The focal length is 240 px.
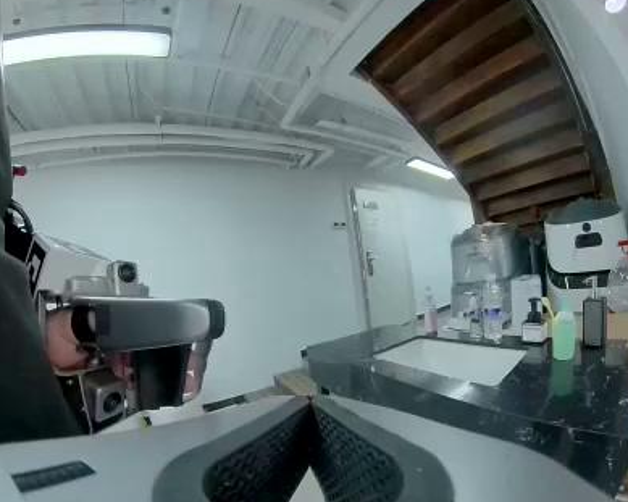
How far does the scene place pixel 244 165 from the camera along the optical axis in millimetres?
2600

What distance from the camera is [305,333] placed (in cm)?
259.8

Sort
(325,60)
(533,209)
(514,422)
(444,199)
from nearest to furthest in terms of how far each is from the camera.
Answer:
1. (514,422)
2. (325,60)
3. (533,209)
4. (444,199)

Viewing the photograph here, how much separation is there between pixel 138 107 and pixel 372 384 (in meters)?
2.743

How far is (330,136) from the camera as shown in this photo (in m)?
2.493

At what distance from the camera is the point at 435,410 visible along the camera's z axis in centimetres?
44.8

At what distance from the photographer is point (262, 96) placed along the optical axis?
6.926 feet

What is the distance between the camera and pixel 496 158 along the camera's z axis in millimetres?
1934

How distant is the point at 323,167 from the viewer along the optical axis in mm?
3089

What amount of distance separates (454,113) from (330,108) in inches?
46.59

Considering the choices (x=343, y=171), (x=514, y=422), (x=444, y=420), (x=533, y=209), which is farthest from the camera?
(x=343, y=171)

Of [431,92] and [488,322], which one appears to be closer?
[488,322]

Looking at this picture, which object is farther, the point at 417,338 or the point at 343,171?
the point at 343,171

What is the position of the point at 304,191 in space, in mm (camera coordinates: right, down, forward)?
(-114, -714, 2895)

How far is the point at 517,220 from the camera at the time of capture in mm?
2143

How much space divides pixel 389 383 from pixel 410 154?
3175 millimetres

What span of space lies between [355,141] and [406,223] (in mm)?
1572

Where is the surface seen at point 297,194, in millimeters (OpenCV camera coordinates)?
(-187, -665, 2849)

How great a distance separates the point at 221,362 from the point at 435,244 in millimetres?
3639

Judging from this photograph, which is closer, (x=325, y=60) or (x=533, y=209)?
(x=325, y=60)

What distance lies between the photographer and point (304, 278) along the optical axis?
270.0 cm

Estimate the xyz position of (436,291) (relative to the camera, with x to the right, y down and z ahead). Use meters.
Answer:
(2.026, 0.633, 3.737)

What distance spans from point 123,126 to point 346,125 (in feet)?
6.806
